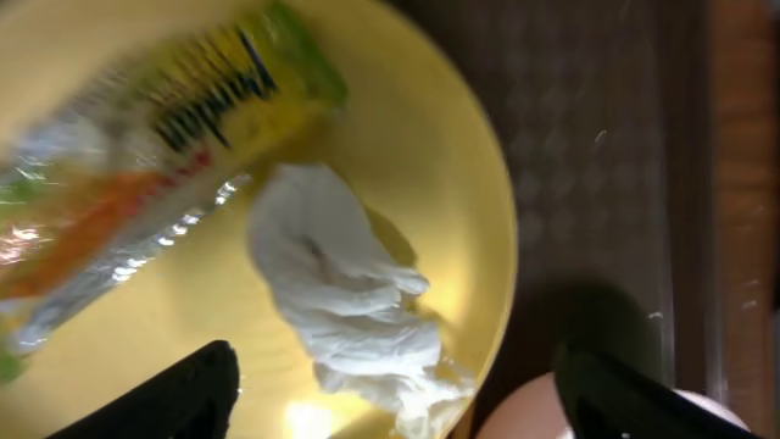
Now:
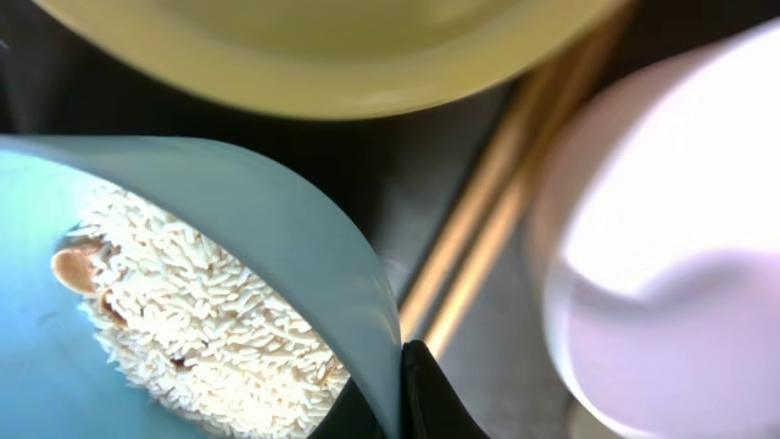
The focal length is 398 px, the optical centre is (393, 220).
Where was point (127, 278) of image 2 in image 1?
out of view
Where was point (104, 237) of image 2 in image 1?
out of view
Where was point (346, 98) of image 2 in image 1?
out of view
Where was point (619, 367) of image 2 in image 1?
out of view
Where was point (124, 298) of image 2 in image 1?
out of view
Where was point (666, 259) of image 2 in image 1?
out of view
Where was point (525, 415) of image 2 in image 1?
out of view
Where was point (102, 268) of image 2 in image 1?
out of view
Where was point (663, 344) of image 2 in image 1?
out of view
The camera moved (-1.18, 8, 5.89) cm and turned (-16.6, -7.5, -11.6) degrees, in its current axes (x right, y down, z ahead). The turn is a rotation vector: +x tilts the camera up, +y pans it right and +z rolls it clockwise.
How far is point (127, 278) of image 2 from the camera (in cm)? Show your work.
Match in image 1: out of view, so can't triangulate
Depth by eye ≈ 11.2 cm
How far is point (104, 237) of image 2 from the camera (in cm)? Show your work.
Match in image 1: out of view, so can't triangulate
Depth by eye ≈ 10.9 cm
